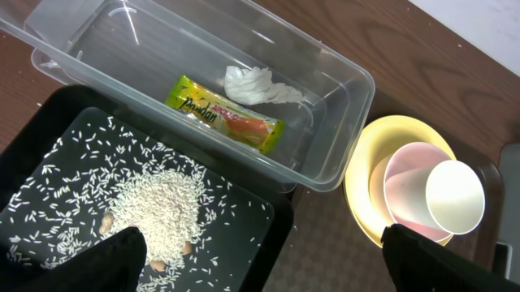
The photo places the yellow-green wrapper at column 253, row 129 at a depth of 31 cm.
In the photo, the yellow plate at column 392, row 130 is found to the right of the gripper.
The gap from the gripper tips to the black tray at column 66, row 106 is around 28 cm.
To be level with the yellow plate, the gripper must still advance 27 cm.
